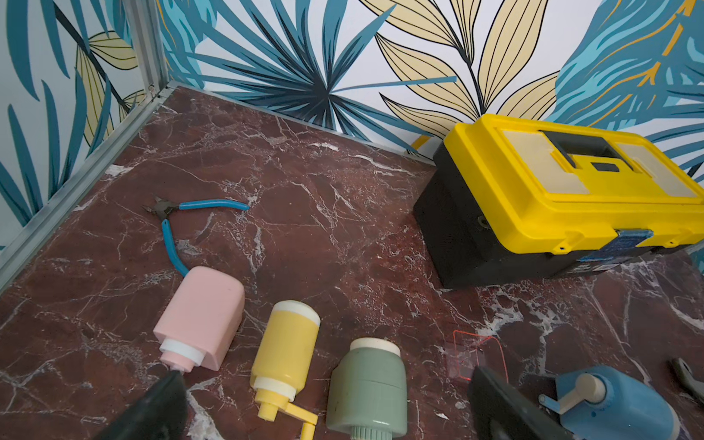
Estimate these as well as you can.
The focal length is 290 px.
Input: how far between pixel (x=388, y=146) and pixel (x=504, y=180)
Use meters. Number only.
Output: 0.311
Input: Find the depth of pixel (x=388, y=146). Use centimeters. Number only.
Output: 61.1
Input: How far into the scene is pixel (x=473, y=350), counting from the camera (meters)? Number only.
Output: 0.394
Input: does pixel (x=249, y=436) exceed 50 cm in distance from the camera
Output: no
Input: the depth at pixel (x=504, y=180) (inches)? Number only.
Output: 13.1
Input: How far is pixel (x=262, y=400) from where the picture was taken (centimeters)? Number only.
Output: 22.6
